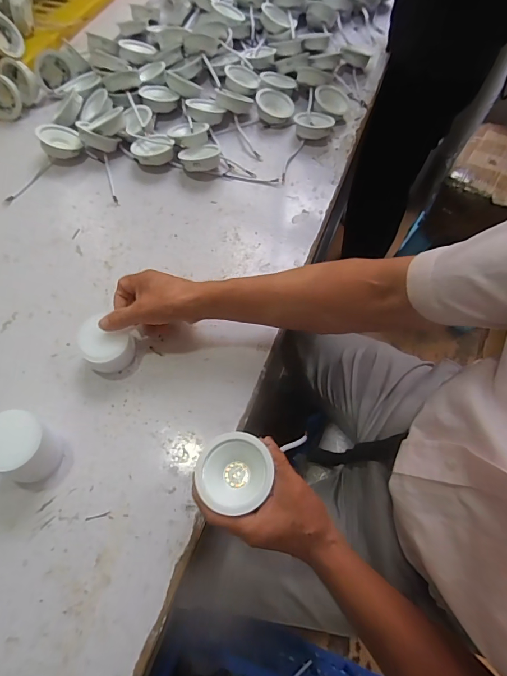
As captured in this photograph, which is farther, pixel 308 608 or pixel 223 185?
pixel 223 185

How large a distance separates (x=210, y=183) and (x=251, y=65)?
11.58 inches

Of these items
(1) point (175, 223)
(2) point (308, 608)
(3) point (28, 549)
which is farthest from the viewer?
(1) point (175, 223)

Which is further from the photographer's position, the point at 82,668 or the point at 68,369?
the point at 68,369

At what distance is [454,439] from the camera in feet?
1.02

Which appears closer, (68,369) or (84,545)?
(84,545)

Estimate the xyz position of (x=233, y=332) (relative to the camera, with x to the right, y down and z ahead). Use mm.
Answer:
(-28, -7, 502)

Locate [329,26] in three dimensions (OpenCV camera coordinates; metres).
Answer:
(0.165, -0.677, 0.813)

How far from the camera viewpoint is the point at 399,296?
0.38m

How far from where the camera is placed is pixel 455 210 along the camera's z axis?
3.495 feet

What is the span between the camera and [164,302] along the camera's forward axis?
1.370 ft

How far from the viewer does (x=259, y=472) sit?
0.35 meters

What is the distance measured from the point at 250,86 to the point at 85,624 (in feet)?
2.77

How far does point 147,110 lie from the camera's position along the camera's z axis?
2.137 feet

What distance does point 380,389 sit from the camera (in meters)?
0.58

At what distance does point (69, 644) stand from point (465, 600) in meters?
0.35

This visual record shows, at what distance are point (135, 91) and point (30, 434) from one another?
0.62 metres

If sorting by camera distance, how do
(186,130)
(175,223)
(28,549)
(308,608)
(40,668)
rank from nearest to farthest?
1. (40,668)
2. (28,549)
3. (308,608)
4. (175,223)
5. (186,130)

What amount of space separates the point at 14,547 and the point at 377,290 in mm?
460

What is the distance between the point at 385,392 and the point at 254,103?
0.56 meters

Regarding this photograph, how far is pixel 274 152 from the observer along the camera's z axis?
663 millimetres

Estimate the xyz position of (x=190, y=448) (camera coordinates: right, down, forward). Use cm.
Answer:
(-7.3, 12.8, 43.4)

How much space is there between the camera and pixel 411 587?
0.41m
